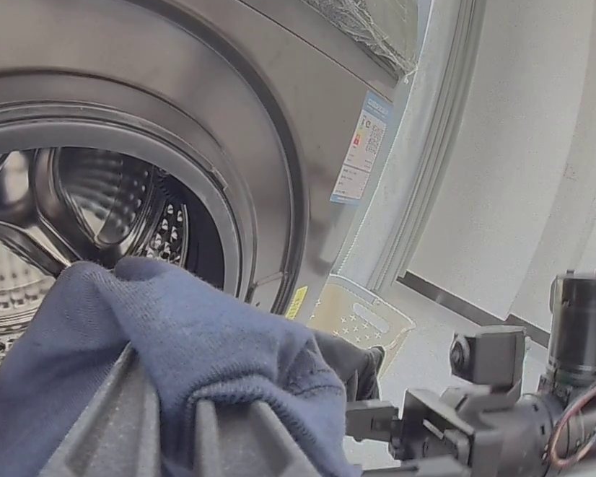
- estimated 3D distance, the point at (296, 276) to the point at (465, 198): 2.17 meters.
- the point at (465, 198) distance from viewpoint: 2.30 meters.
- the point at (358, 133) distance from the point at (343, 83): 0.06 meters.
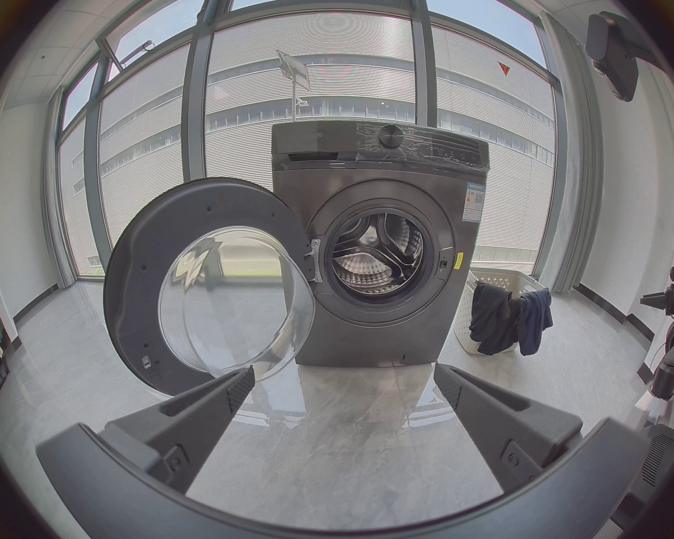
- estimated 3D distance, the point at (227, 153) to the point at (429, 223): 1.31 meters.
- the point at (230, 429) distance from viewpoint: 0.46 meters.
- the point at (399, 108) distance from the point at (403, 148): 0.91 meters.
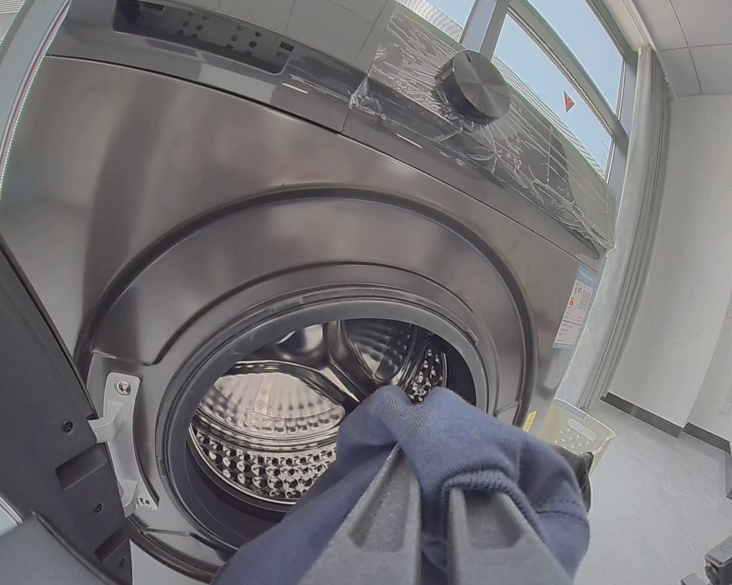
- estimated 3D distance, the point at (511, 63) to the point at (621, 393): 2.35 meters.
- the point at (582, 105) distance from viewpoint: 1.16 meters.
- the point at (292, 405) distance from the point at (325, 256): 0.42 meters.
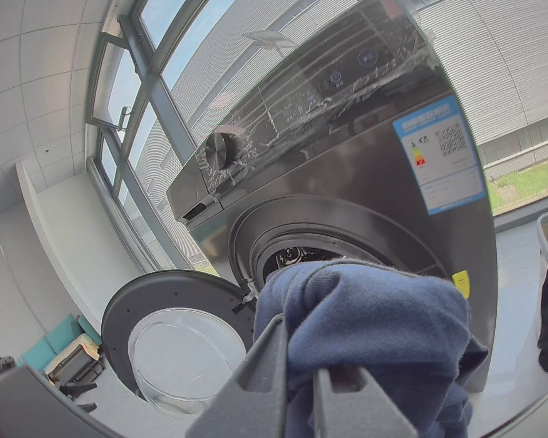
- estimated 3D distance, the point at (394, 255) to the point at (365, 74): 0.22 meters.
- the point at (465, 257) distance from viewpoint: 0.17 meters.
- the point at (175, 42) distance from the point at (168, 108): 0.52 meters.
